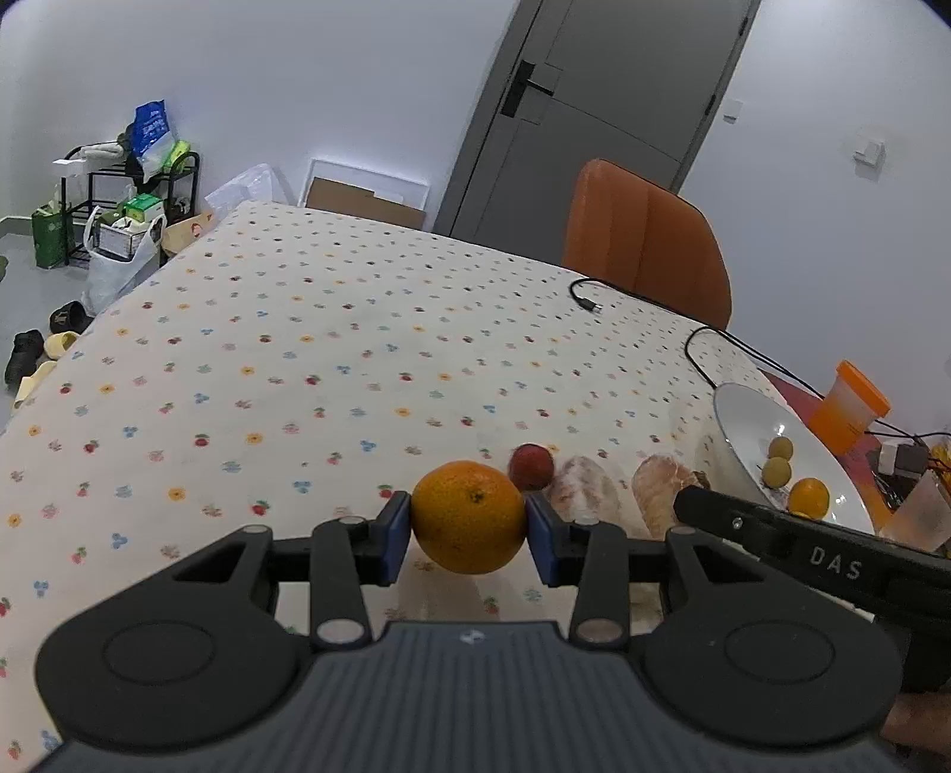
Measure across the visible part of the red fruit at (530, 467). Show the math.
Real size ≈ 2.3 cm
Endpoints: (508, 467), (554, 467)
Size in the image = 554 - 508 = 46 px
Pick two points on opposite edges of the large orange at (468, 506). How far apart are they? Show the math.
Real size ≈ 3.7 cm
Endpoints: (468, 461), (468, 574)
Size in the image = 574 - 461 = 113 px
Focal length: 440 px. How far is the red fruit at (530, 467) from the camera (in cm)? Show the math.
Distance from the camera = focal length * real size / size in the image = 440 * 2.3 / 46 = 22.0 cm
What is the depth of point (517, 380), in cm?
29.7
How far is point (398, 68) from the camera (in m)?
1.211
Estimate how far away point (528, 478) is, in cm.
21.1
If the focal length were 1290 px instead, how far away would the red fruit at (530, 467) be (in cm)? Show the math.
Distance from the camera = focal length * real size / size in the image = 1290 * 2.3 / 46 = 64.5 cm
